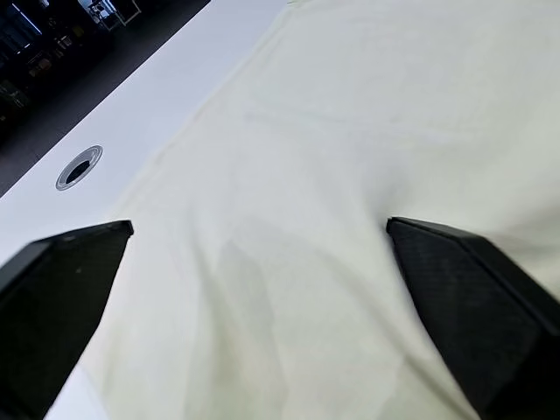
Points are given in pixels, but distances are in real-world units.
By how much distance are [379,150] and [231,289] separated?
0.094 m

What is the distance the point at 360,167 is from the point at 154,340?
12.4 centimetres

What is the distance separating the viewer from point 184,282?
134 millimetres

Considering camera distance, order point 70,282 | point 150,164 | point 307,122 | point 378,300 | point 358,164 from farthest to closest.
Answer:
point 150,164 > point 307,122 > point 358,164 > point 378,300 > point 70,282

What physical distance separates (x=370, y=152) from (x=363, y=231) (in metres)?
0.044

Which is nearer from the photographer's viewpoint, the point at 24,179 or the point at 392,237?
the point at 392,237

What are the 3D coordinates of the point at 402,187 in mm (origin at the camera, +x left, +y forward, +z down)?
(-51, 109, -13)

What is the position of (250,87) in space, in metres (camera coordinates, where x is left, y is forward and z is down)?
(0.023, 0.225, -0.112)

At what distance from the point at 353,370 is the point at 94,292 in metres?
0.080

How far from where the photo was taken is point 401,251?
0.255ft

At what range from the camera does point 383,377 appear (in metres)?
0.077

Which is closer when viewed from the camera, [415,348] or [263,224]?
[415,348]

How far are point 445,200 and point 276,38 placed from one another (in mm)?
239

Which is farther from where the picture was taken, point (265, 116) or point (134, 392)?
point (265, 116)

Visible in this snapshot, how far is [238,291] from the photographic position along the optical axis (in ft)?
0.377

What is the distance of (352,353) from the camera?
0.272 feet

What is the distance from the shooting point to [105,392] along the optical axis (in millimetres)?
119

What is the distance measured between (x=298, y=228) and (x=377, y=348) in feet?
0.183

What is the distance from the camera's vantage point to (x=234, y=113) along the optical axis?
0.214 m

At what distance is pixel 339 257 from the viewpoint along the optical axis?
4.02 inches

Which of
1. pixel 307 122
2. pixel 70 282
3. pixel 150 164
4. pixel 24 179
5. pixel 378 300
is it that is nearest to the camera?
pixel 70 282

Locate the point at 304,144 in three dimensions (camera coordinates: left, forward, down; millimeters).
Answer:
(-16, 153, -44)

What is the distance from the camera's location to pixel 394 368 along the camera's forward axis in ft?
0.252
